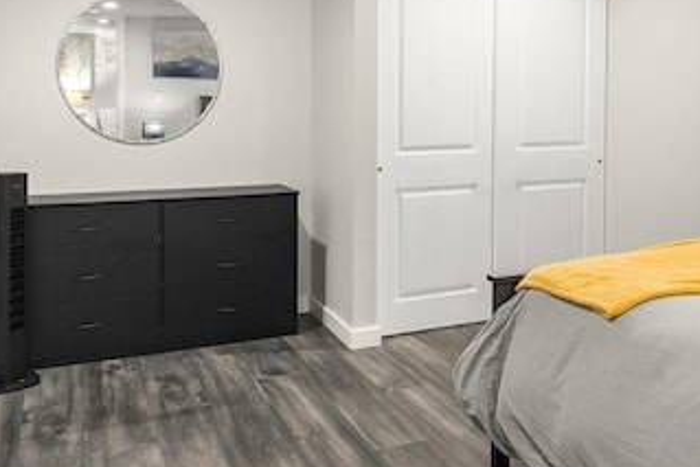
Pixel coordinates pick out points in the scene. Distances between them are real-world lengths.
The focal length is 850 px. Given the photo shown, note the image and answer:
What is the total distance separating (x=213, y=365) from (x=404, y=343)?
1052 mm

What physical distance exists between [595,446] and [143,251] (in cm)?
300

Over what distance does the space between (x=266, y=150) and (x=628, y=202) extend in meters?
2.31

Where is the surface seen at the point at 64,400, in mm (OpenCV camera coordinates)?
(-1276, 753, 4020)

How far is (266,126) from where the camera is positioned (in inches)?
211

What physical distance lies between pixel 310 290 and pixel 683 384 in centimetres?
361

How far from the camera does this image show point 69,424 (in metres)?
3.70

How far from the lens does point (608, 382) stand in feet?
7.59

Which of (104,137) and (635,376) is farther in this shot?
(104,137)

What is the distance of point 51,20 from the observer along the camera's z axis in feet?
16.0

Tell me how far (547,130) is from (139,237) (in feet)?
8.18

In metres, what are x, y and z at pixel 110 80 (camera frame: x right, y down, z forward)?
(-1.35, -0.88, 5.02)

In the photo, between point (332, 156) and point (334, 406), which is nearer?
point (334, 406)

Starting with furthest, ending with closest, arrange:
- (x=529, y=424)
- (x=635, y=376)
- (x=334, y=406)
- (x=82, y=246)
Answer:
(x=82, y=246) > (x=334, y=406) > (x=529, y=424) > (x=635, y=376)

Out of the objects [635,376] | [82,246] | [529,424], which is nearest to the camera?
[635,376]

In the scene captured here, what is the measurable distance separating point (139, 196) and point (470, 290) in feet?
6.51

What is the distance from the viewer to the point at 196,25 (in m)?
5.12

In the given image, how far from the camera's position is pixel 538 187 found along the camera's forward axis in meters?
5.24

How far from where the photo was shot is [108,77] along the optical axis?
5009 mm

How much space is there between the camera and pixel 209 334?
4.84m

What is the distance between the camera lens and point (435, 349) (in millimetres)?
4651

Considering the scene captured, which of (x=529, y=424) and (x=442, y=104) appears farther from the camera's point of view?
(x=442, y=104)

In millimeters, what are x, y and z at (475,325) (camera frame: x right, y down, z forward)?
(767, 562, 5132)
